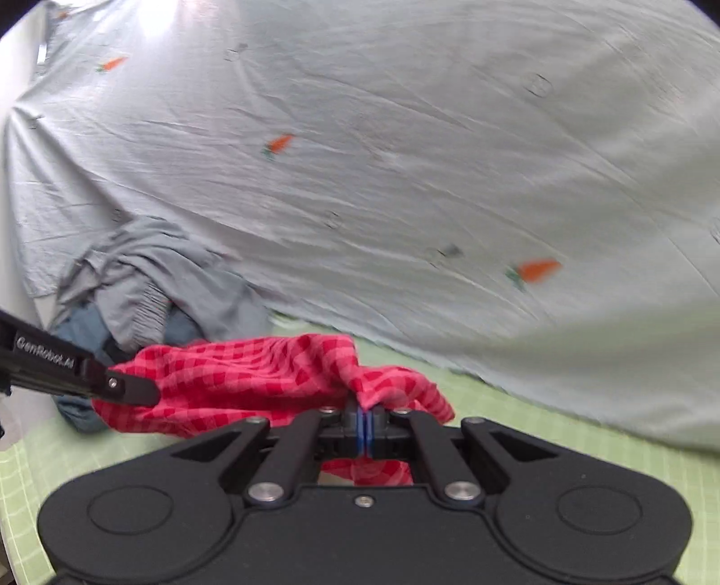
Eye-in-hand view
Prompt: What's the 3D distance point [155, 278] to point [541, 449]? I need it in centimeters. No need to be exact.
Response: It's about 50 cm.

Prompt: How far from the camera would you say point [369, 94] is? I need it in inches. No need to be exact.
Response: Maybe 17 in.

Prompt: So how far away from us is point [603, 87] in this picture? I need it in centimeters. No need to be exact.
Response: About 25 cm.

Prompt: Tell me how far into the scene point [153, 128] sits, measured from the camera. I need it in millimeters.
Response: 503 mm or so.

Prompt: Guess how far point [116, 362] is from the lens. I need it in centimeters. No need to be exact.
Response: 36 cm from the camera.

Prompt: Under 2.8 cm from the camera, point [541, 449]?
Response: nope

